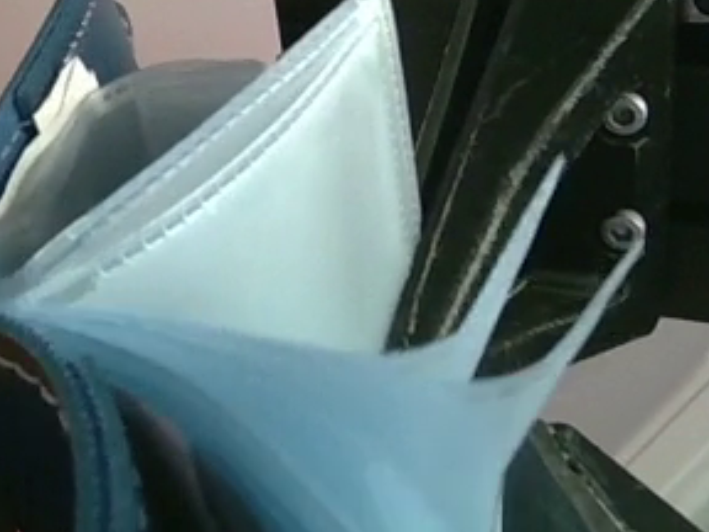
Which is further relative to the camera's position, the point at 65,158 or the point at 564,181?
the point at 564,181

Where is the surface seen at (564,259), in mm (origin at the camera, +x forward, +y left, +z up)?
(163, -34, 1)

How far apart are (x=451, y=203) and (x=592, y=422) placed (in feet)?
2.322

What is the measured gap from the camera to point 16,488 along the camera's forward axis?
0.085 m

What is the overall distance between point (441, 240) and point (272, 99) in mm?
38

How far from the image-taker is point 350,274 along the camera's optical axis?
0.351ft

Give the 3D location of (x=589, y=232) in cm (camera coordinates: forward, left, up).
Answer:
(16.0, -3.7, 0.6)

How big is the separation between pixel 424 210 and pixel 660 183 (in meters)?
0.047

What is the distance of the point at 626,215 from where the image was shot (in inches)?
6.18

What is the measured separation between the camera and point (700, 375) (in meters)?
0.510

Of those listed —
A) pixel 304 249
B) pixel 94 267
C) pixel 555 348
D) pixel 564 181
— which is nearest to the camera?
pixel 94 267

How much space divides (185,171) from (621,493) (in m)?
0.044

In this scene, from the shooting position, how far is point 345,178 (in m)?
0.103

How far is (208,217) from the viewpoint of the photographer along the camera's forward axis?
0.084 meters

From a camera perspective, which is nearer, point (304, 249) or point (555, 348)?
point (304, 249)

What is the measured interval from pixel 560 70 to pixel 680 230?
0.172 ft

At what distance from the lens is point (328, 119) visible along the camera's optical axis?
9.8 cm

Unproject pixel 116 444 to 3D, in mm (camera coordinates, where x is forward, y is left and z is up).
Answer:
(64, 16, -12)

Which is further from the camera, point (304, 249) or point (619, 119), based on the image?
point (619, 119)

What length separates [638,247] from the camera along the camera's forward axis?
0.521 feet

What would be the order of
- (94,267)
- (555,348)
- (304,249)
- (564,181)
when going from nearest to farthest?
(94,267)
(304,249)
(555,348)
(564,181)

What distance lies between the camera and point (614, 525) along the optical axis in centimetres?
7.9

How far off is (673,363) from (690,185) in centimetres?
63.2
